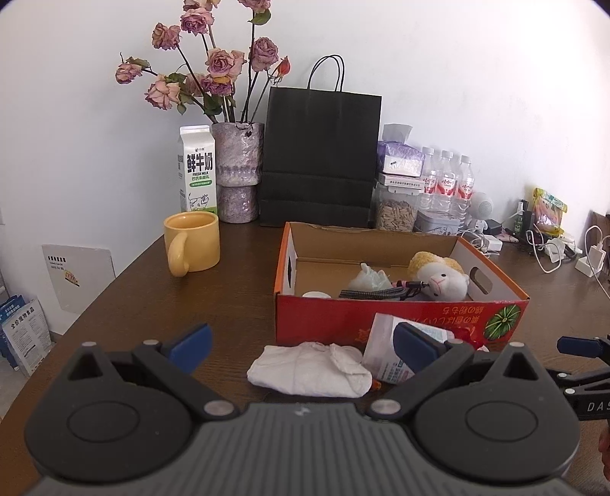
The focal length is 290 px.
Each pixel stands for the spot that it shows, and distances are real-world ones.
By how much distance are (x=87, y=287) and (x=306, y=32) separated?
114.8 cm

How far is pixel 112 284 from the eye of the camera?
15.00 inches

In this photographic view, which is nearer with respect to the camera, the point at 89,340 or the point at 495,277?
the point at 89,340

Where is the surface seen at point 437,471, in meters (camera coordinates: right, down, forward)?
(0.025, 0.040, 0.037)

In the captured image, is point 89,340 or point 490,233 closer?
point 89,340

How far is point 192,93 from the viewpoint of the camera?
22.00 inches

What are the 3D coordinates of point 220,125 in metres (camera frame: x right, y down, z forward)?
(-0.181, -0.284, 0.561)

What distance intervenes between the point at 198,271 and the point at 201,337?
13.71 inches

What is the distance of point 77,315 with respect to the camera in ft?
3.09

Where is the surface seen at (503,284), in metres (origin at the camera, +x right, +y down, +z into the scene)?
(0.293, 0.044, 0.341)

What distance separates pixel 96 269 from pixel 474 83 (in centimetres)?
138.9

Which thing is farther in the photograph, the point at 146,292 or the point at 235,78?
the point at 235,78

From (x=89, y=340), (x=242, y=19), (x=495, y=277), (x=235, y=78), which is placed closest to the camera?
(x=89, y=340)

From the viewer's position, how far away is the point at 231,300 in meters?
0.38

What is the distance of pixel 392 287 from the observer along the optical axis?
1.162 ft

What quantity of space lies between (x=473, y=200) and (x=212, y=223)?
0.69 meters

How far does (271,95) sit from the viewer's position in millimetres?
556

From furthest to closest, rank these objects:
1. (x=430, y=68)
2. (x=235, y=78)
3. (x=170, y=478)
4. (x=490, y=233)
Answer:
1. (x=490, y=233)
2. (x=430, y=68)
3. (x=235, y=78)
4. (x=170, y=478)

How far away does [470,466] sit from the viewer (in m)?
0.04

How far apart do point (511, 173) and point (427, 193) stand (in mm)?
348

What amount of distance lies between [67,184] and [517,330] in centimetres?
126.7

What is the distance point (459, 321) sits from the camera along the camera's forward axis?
0.29 meters

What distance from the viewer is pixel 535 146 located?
2.144 feet
